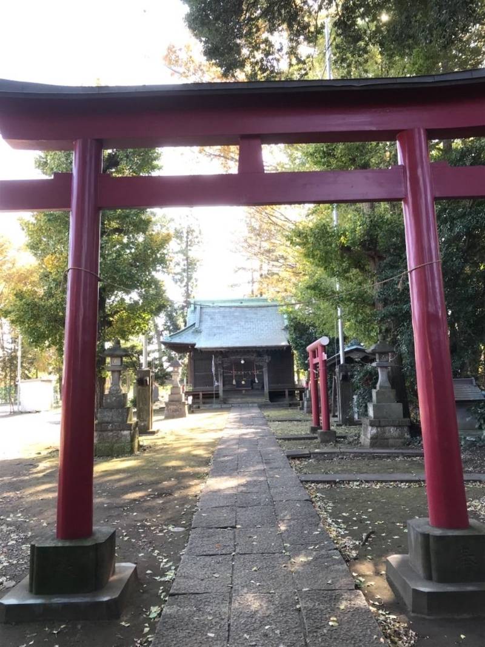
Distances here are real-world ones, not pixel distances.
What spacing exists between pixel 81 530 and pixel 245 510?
7.17ft

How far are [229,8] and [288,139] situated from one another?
16.2 feet

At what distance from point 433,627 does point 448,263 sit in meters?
7.19

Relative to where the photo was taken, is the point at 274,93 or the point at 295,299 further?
the point at 295,299

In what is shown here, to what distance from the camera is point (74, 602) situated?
268cm

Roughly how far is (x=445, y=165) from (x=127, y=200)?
8.12ft

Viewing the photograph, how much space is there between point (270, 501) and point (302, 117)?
4.04 m

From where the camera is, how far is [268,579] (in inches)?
119

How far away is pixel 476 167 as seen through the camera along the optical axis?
327 cm

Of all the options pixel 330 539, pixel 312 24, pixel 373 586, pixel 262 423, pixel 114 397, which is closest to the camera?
pixel 373 586

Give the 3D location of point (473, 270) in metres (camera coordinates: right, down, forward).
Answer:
(4.80, -1.09, 9.02)

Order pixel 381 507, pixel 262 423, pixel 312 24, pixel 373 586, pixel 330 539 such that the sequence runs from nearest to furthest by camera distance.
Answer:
pixel 373 586 < pixel 330 539 < pixel 381 507 < pixel 312 24 < pixel 262 423

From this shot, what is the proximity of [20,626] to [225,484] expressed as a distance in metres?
3.53

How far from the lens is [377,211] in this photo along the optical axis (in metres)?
10.4

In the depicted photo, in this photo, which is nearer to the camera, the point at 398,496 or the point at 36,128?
the point at 36,128

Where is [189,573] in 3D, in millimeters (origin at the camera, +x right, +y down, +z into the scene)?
(-383, 1806, 3139)

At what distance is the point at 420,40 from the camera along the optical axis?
6.86m

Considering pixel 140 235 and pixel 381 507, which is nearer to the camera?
pixel 381 507

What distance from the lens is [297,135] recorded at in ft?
11.5

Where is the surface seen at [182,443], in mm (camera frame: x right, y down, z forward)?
(-1422, 2852, 10352)

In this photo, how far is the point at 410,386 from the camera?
1055cm

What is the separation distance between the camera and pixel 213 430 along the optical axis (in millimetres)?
12562

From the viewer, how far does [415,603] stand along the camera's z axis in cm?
267
